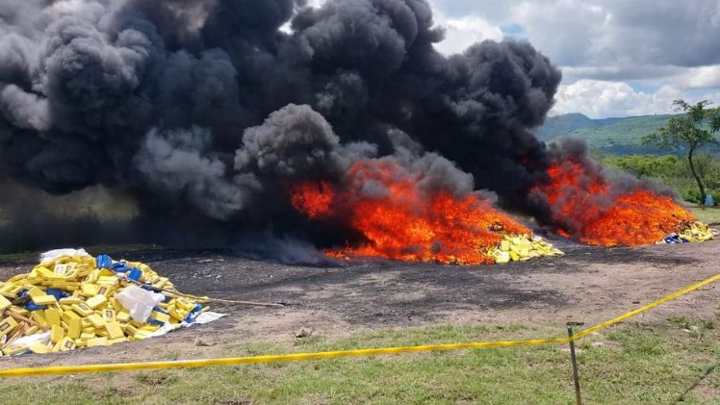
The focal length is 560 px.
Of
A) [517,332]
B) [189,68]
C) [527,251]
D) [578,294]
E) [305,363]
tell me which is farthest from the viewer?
[189,68]

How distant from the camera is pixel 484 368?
8.25 meters

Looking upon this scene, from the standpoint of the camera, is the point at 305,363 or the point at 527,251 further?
the point at 527,251

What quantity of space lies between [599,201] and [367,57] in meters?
13.5

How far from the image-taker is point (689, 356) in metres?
8.74

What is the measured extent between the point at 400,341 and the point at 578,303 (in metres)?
5.45

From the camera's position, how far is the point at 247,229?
85.1 ft

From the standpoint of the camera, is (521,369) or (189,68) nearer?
(521,369)

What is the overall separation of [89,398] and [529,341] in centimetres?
596

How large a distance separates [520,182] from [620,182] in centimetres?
503

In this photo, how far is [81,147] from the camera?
2420 centimetres

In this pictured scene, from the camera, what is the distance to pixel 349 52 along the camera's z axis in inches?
1095

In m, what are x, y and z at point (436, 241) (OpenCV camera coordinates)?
(3.07, 1.58, 22.20)

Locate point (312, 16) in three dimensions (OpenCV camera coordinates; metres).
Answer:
(-2.55, -9.97, 29.89)

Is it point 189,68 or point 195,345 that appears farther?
point 189,68

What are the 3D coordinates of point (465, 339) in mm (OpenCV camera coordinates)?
(1889, 2448, 9909)

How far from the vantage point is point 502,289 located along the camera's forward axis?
50.1 feet

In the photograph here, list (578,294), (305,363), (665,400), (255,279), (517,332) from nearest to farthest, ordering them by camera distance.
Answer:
1. (665,400)
2. (305,363)
3. (517,332)
4. (578,294)
5. (255,279)

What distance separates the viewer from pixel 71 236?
2704cm

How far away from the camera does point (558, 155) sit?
103 feet

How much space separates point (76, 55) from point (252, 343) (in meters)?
17.5

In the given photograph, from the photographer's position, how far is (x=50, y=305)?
11487 millimetres

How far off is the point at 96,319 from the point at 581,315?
398 inches
